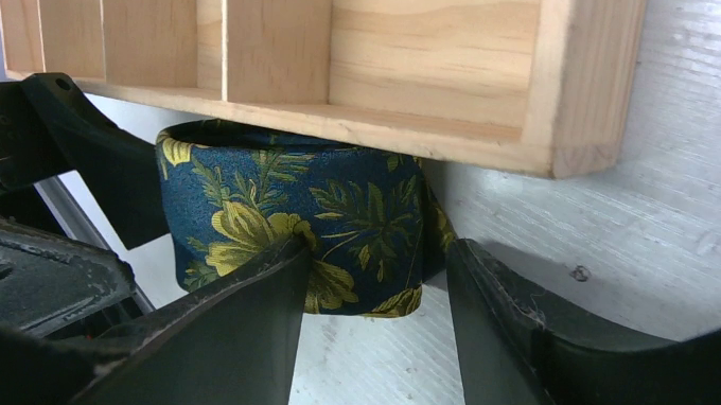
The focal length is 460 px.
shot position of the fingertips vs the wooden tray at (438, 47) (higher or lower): lower
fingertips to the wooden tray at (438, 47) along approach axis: 2 in
